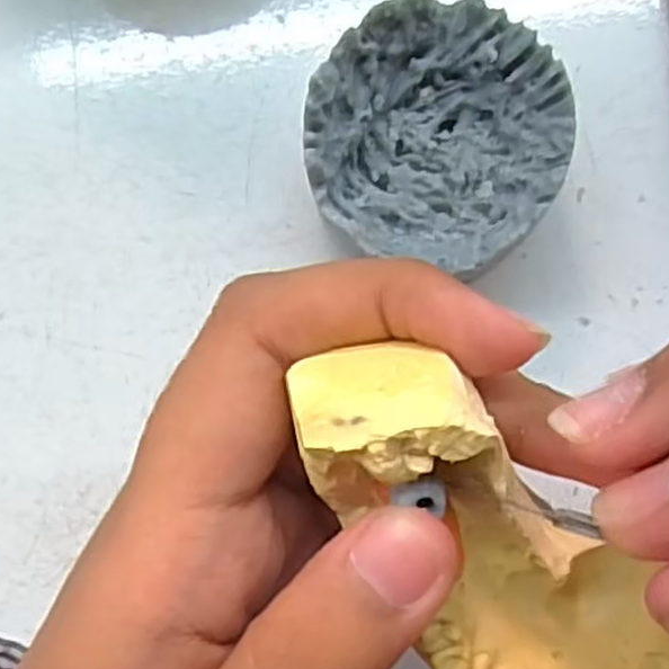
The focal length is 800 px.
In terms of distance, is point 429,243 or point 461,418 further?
point 429,243

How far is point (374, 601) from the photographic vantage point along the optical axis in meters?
0.101

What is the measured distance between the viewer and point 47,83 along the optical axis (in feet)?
0.600

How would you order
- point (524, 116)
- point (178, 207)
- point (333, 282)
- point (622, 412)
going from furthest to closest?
point (178, 207) > point (524, 116) > point (333, 282) > point (622, 412)

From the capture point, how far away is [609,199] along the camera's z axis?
0.576 feet

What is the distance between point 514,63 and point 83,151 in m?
0.094

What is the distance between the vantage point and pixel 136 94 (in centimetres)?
18.2

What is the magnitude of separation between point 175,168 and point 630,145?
0.099 meters

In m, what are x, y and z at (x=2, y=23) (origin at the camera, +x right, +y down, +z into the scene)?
(-0.073, -0.068, 0.184)

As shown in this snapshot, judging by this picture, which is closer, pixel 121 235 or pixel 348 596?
pixel 348 596

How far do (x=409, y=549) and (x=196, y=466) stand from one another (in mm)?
31

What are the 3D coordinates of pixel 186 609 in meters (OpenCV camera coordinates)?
(-0.020, 0.037, 0.106)

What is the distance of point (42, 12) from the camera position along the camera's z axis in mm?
184

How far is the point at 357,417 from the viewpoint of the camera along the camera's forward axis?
0.330 ft

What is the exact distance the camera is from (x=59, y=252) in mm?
183

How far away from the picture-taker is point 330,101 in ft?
0.520

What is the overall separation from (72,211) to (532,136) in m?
0.100

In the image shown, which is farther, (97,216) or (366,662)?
(97,216)

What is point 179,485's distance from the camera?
0.108 metres

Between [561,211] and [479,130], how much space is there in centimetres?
2.6

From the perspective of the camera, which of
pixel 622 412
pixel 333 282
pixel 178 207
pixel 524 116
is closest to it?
pixel 622 412

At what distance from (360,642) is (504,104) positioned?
0.358 feet

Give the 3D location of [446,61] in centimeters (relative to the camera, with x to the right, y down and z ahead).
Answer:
(2.2, -5.3, 16.1)
